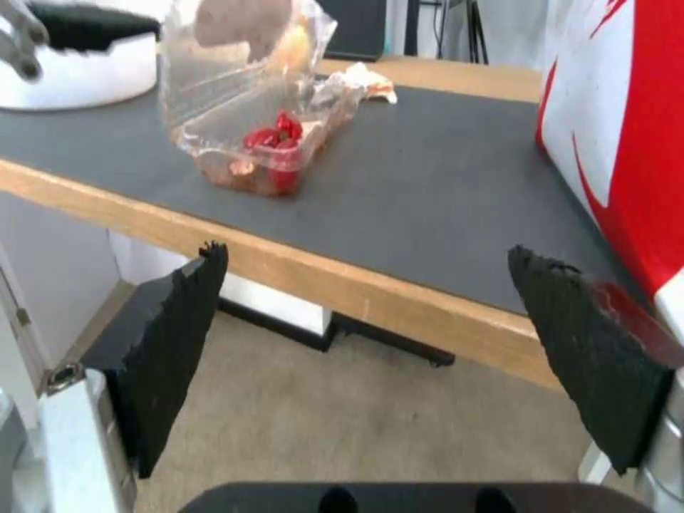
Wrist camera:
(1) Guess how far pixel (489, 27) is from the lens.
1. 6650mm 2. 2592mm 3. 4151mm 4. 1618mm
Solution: 2.
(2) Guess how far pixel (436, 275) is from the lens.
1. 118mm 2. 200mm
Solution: 2.
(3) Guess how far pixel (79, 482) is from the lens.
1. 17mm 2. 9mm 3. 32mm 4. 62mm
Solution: 4.
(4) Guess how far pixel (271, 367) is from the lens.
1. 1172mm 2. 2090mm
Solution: 1.
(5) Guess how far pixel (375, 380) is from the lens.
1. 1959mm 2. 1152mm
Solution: 2.
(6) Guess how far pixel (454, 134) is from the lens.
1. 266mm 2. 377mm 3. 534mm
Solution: 2.
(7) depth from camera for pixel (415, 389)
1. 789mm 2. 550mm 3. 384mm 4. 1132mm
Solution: 4.
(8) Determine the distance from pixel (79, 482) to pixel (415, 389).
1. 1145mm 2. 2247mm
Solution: 1.
